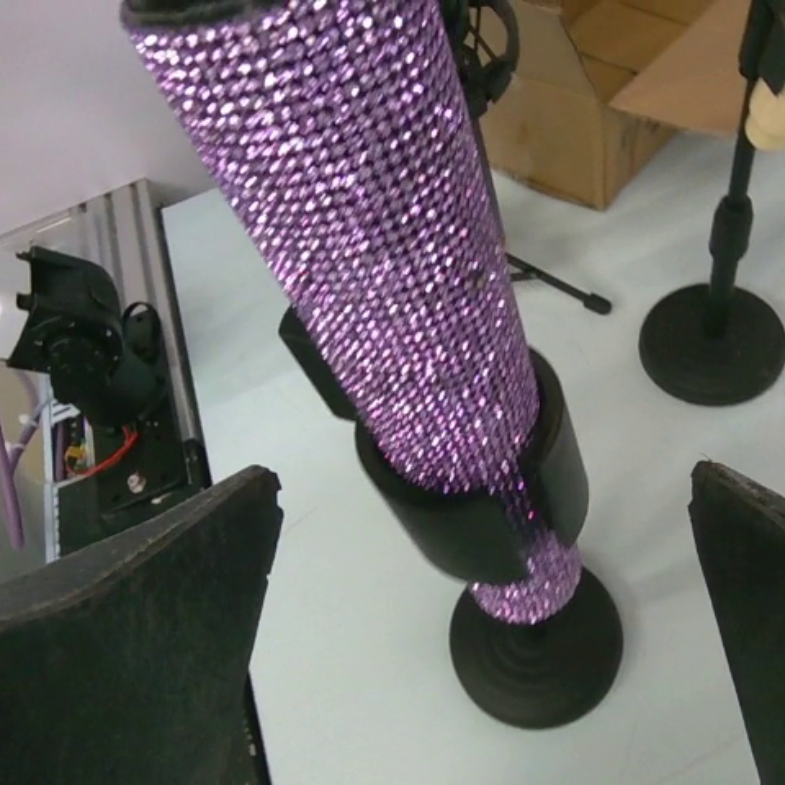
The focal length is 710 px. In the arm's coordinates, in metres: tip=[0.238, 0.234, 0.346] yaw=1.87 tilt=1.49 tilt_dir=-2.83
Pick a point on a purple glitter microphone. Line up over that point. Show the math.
Purple glitter microphone: pixel (309, 85)
Where the gripper would land: (484, 476)
Gap right in the image ~ -0.009 m
Gap up in the image ~ 0.011 m
Image right, in the arm's axes = (cos(yaw), sin(yaw)) = (cos(1.87), sin(1.87)) = (-0.295, 0.956)
Image up, in the arm's axes = (-sin(yaw), cos(yaw)) = (-0.956, -0.295)
Move = gap right * image right + gap up * image up = -0.009 * (-0.295, 0.956) + 0.011 * (-0.956, -0.295) = (-0.008, -0.012) m
Goal = tip + move = (0.238, 0.234) + (-0.008, -0.012) = (0.230, 0.222) m
Length of the move = sqrt((-0.008)**2 + (-0.012)**2) = 0.014 m
Already lined up (within 0.02 m)? 0.014 < 0.02, so yes
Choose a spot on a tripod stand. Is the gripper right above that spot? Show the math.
Tripod stand: pixel (493, 74)
Where the gripper would land: (484, 476)
Gap right in the image ~ -0.005 m
Gap up in the image ~ 0.254 m
Image right, in the arm's axes = (cos(yaw), sin(yaw)) = (cos(1.87), sin(1.87)) = (-0.295, 0.956)
Image up, in the arm's axes = (-sin(yaw), cos(yaw)) = (-0.956, -0.295)
Move = gap right * image right + gap up * image up = -0.005 * (-0.295, 0.956) + 0.254 * (-0.956, -0.295) = (-0.241, -0.080) m
Goal = tip + move = (0.238, 0.234) + (-0.241, -0.080) = (-0.003, 0.154) m
Length of the move = sqrt((-0.241)**2 + (-0.080)**2) = 0.254 m
Lined up (within 0.02 m)? 0.254 >= 0.02, so no
